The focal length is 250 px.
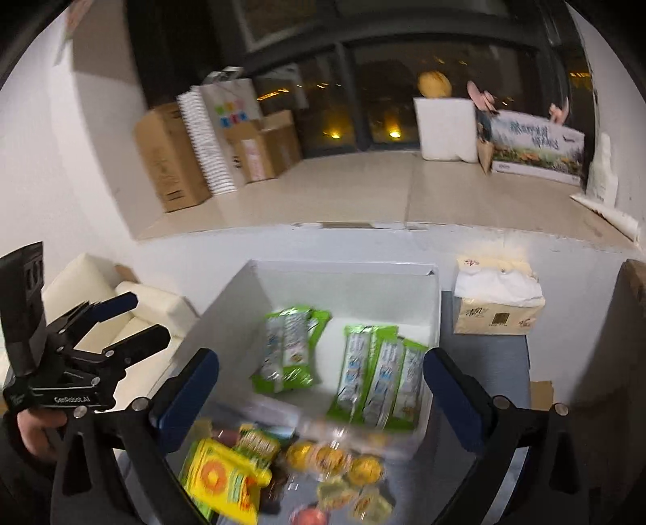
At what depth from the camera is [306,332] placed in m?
0.352

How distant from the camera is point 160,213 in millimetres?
829

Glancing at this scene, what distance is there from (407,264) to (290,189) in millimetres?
419

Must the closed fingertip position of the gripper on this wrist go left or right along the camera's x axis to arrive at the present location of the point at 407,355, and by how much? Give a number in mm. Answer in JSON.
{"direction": "right", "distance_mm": 110}

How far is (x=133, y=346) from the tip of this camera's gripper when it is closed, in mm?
128

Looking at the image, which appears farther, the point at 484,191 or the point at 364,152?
the point at 364,152

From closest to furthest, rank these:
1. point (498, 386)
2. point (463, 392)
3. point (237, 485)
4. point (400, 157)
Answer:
point (463, 392) < point (237, 485) < point (498, 386) < point (400, 157)

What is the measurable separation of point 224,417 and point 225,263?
0.381 meters

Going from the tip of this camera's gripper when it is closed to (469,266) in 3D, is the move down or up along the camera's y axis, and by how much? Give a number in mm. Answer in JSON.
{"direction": "up", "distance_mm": 54}

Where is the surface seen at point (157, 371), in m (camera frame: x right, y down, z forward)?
(-0.586, 0.336, 0.720)

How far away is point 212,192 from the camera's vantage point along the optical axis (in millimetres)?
787

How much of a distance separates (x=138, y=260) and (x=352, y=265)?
932 mm

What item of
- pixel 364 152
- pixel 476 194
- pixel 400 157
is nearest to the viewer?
pixel 476 194

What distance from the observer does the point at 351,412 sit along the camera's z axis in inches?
10.13

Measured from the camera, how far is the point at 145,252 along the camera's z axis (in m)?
0.749

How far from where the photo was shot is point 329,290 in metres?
0.364

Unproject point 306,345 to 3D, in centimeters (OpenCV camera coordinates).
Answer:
(-1.7, 9.2, 33.5)

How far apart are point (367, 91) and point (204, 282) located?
0.817m

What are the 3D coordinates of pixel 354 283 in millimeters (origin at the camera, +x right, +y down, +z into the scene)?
(49, 6, 339)

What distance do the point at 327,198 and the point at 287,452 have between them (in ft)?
1.468

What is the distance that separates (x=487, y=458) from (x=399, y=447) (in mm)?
160

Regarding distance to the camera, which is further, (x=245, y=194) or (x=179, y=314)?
(x=179, y=314)

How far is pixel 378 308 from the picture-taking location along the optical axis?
0.350 m

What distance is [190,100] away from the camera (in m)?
0.551

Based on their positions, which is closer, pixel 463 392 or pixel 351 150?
pixel 463 392

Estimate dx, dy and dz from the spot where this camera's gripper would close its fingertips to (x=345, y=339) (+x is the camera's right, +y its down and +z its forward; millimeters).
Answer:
(39, 52, 226)

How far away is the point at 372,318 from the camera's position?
0.368 meters
